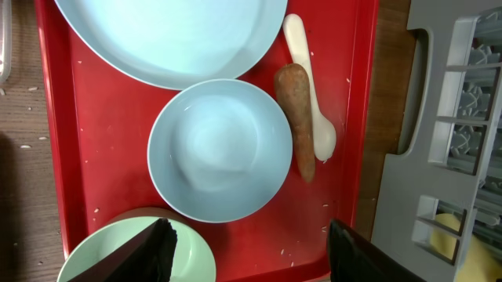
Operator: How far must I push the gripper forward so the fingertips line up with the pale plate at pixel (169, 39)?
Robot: roughly 6.5 in
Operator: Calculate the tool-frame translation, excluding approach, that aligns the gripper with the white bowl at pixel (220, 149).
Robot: 1.2 in to the left and 1.8 in down
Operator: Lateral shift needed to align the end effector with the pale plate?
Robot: 2.8 in to the left
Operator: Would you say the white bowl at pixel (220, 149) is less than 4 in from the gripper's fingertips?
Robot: no
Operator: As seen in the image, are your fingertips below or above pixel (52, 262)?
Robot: above
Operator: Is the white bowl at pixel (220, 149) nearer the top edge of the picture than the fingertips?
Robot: yes
